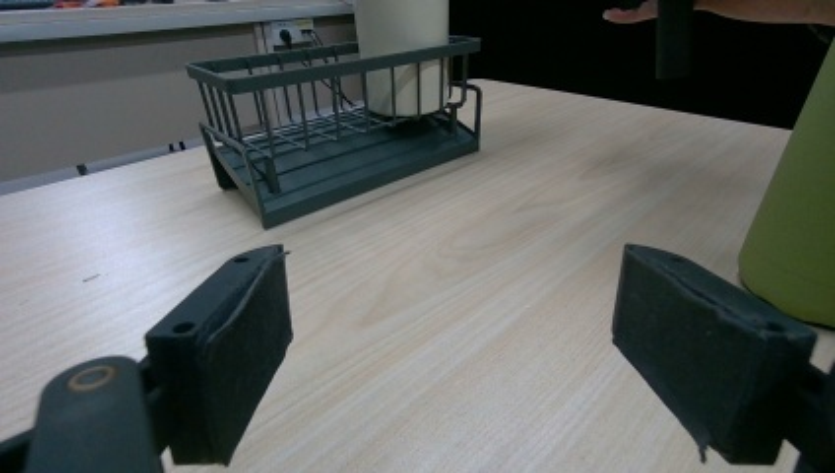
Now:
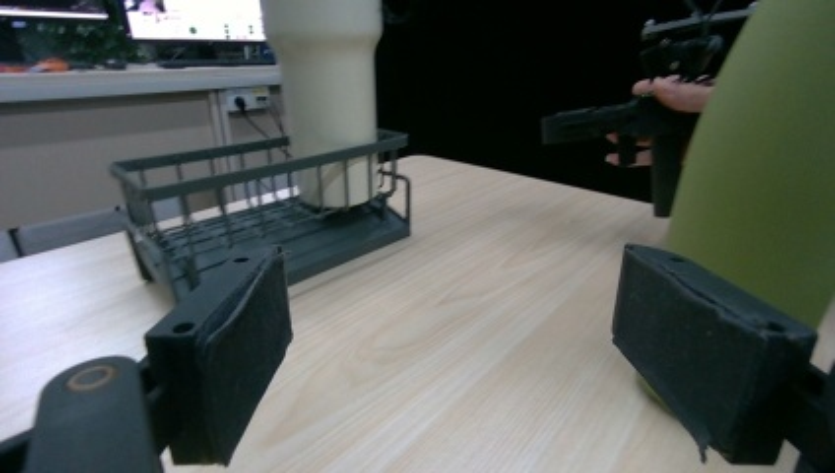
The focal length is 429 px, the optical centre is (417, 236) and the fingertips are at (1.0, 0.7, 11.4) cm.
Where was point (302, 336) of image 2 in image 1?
[381, 236]
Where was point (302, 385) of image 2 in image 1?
[387, 278]
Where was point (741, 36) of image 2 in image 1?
out of view
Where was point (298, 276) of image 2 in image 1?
[372, 184]
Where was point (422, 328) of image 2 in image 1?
[502, 231]
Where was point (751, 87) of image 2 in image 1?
out of view
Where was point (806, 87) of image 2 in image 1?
out of view
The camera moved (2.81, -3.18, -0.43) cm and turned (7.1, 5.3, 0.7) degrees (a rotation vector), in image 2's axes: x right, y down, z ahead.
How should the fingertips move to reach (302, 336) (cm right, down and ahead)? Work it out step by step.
Same point in image 1: (381, 236)
Lens distortion: small
Corrected for the turn = (381, 236) rotated by (-7.1, -5.3, -0.7) degrees = (340, 290)
Shift in y = 290 - 336 = -46 px
Pixels from centre = 290 - 236 = 54 px
Depth = (focal length · move down - pixels from centre · move ahead) / shift = (429 · (-3.18) - 54 · (-0.43)) / (-46) = (-1364.22 - (-23.22)) / (-46) = -1341 / (-46) = 29.2 cm
Right of the camera = (x - centre x) · depth / focal length = (302 - 417) · 29.2 / 429 = -7.8 cm
Down from the camera = (y - centre y) · depth / focal length = (336 - 236) · 29.2 / 429 = 6.8 cm
Offset = (right, down, depth) - fingertips = (-7.8, 6.8, 29.2) - (1.0, 0.7, 11.4) = (-8.8, 6.1, 17.8) cm
Between the fingers? no
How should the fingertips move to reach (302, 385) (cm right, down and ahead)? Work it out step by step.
Same point in image 1: (387, 278)
Lens distortion: small
Corrected for the turn = (387, 278) rotated by (-7.1, -5.3, -0.7) degrees = (347, 334)
Shift in y = 334 - 385 = -51 px
Pixels from centre = 334 - 236 = 98 px
Depth = (focal length · move down - pixels from centre · move ahead) / shift = (429 · (-3.18) - 98 · (-0.43)) / (-51) = (-1364.22 - (-42.14)) / (-51) = -1322.08 / (-51) = 25.9 cm
Right of the camera = (x - centre x) · depth / focal length = (302 - 417) · 25.9 / 429 = -6.9 cm
Down from the camera = (y - centre y) · depth / focal length = (385 - 236) · 25.9 / 429 = 9.0 cm
Offset = (right, down, depth) - fingertips = (-6.9, 9.0, 25.9) - (1.0, 0.7, 11.4) = (-7.9, 8.3, 14.5) cm
Between the fingers? no
